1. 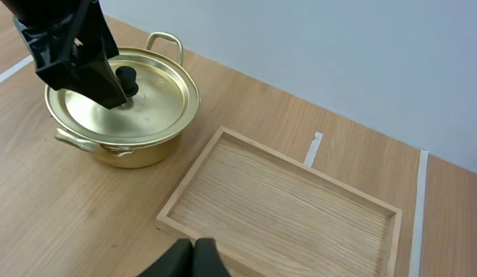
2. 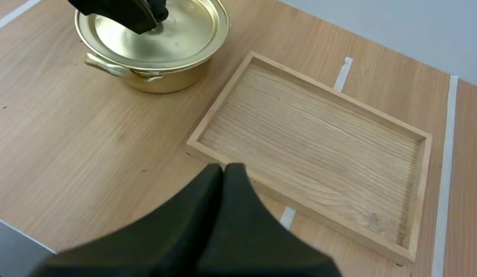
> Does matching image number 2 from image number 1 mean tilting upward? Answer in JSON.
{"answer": "no"}
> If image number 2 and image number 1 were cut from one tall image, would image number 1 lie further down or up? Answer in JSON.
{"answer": "up"}
